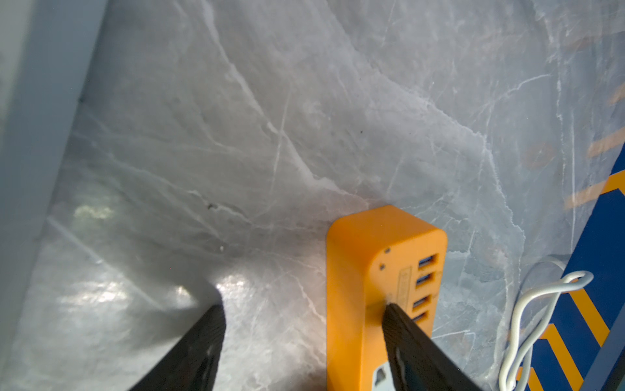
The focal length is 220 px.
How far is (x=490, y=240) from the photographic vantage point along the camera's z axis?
0.19 m

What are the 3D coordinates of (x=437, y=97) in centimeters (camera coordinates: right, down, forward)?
(7.2, -4.9, 12.0)

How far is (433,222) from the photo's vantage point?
5.81 inches

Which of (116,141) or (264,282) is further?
(264,282)

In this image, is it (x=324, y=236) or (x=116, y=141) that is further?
(x=324, y=236)

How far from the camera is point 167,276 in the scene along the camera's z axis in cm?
8.4

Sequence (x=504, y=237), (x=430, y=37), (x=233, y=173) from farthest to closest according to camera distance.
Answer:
(x=504, y=237), (x=430, y=37), (x=233, y=173)

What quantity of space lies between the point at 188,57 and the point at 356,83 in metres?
0.07

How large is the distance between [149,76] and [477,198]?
0.669 feet

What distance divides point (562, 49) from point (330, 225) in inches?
8.56

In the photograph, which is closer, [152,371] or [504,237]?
[152,371]

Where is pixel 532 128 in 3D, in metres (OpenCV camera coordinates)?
(0.179, -0.047, 0.172)

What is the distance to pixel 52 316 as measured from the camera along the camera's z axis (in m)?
0.07

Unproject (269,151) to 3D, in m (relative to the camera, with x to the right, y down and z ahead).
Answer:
(-0.014, -0.015, 0.088)

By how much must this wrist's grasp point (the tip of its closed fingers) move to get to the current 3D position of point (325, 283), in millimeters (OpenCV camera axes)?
(11, -4, 24)

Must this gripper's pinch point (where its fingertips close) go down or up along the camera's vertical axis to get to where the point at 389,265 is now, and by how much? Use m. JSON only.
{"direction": "up", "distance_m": 0.022}

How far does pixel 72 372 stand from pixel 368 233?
121 mm

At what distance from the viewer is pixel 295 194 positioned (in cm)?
9.8

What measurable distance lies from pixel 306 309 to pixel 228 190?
0.246 feet

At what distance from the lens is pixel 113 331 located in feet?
0.26

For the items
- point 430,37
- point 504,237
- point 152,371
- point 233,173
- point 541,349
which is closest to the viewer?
point 152,371

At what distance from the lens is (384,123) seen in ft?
0.36

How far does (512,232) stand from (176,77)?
0.918 feet

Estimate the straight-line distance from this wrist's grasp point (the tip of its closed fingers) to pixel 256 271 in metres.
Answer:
0.03

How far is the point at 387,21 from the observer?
95 mm

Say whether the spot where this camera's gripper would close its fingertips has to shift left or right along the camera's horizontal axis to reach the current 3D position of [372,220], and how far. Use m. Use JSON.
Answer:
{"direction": "right", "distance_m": 0.033}

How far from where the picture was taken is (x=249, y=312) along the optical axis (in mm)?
103
